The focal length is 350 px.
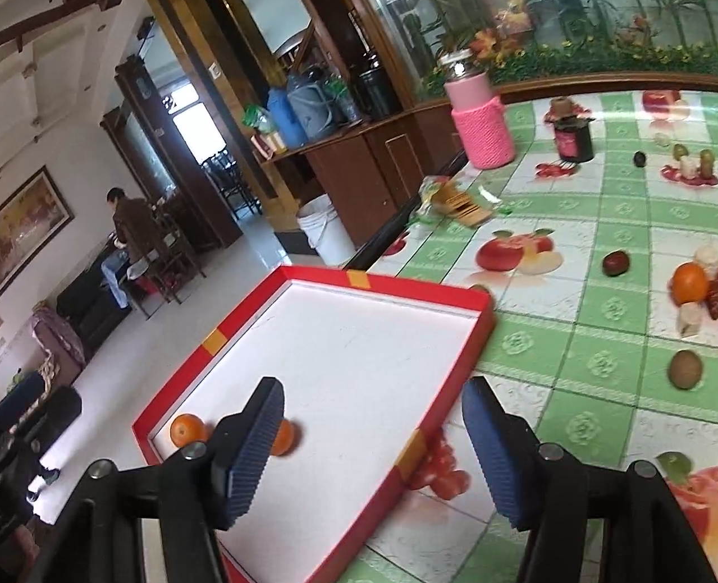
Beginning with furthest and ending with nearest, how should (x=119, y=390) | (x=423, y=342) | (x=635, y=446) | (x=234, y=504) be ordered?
(x=119, y=390) → (x=423, y=342) → (x=635, y=446) → (x=234, y=504)

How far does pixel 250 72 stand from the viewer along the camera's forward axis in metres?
1.758

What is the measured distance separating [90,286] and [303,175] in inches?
131.56

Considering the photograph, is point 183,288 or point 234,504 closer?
point 234,504

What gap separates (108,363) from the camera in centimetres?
271.4

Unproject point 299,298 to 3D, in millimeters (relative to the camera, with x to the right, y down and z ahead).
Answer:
(-67, 8, 384)

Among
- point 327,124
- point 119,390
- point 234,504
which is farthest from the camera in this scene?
point 119,390

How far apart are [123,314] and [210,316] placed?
83.86 inches

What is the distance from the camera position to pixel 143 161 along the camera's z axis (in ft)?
12.401

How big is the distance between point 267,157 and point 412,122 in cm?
92.9

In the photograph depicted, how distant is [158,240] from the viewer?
2786 millimetres

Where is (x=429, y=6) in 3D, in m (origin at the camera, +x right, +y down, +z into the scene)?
(0.268, -1.140, 1.007)

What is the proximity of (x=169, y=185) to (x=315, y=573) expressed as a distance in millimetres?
4572

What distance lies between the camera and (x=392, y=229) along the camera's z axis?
44.1 centimetres

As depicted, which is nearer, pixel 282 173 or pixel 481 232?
pixel 481 232

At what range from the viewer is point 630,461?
0.125m

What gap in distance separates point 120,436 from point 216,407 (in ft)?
7.038

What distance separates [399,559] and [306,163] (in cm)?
222.8

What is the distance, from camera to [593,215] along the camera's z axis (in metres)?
0.293

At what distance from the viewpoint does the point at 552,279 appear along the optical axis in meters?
0.260

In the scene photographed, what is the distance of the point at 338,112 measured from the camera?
150.3 cm

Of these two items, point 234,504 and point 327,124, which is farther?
point 327,124

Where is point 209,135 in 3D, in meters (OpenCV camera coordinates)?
(-2.037, -2.105, 4.021)
